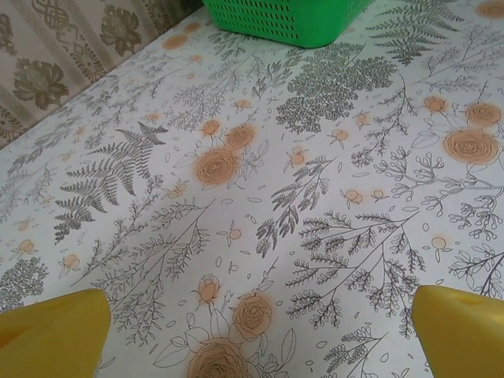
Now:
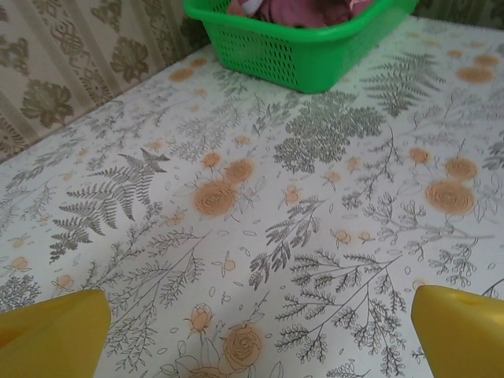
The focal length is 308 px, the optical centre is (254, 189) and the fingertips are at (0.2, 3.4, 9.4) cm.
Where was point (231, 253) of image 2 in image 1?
[237, 222]
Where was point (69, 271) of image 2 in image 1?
[74, 250]
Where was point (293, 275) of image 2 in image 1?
[302, 240]
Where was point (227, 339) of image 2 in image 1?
[236, 309]
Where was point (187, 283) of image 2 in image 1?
[193, 254]
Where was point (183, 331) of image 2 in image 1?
[191, 304]
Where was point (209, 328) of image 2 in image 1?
[218, 299]
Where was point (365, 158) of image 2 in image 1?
[375, 112]
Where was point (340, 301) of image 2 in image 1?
[353, 263]
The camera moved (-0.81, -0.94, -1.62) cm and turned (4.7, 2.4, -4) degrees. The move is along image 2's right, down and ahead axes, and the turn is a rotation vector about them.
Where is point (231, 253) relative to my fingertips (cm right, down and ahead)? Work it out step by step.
Same point in image 1: (237, 222)
Lens distortion: small, but the parallax is too slight for a reliable depth
Depth: about 26.6 cm
Right of the camera = (x - centre x) * depth / focal length = (231 - 254) * 26.6 / 308 = -2.0 cm
Down from the camera = (y - centre y) * depth / focal length = (253 - 189) * 26.6 / 308 = 5.5 cm
Offset = (right, down, depth) - fingertips = (-2.0, 5.5, 26.6) - (0.2, 3.4, 9.4) = (-2.2, 2.1, 17.2) cm
Between the fingers? no
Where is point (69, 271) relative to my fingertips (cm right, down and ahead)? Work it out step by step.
Same point in image 1: (74, 250)
Lens distortion: small
Corrected for the turn = (74, 250) rotated by (-4.7, -2.4, 4) degrees = (48, 265)
Shift in x = 48 - 69 = -21 px
Pixels from centre = 48 - 254 = -206 px
Depth = (focal length * move right - pixels from centre * move ahead) / shift = (308 * (-0.81) - (-206) * (-1.62)) / (-21) = (-249.48 - 333.72) / (-21) = -583.2 / (-21) = 27.8 cm
Right of the camera: about -16.9 cm
Down from the camera: about 7.5 cm
Offset = (right, down, depth) - fingertips = (-16.9, 7.5, 27.8) - (0.2, 3.4, 9.4) = (-17.1, 4.1, 18.4) cm
Between the fingers? no
